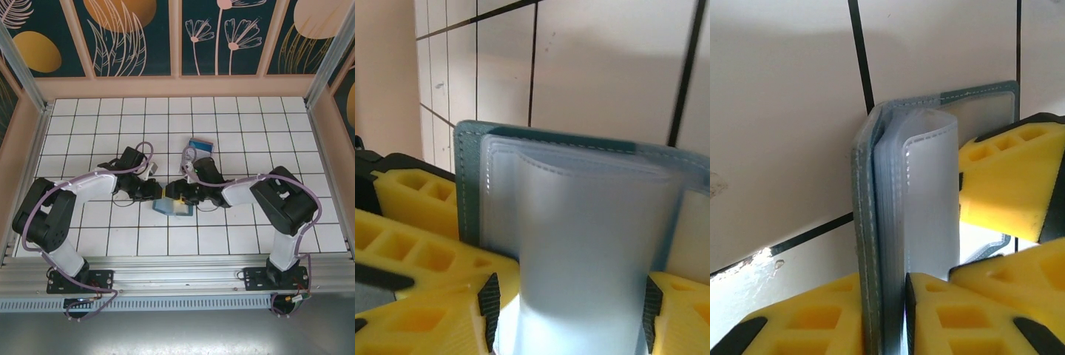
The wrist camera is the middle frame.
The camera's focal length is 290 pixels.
Looking at the image, how far left or right of the fingertips is the holder at [549, 144]? -> Left 0.2 inches
Which vertical way does the arm shift, in its camera's picture, to aim straight at the holder at [549, 144]? -> Up
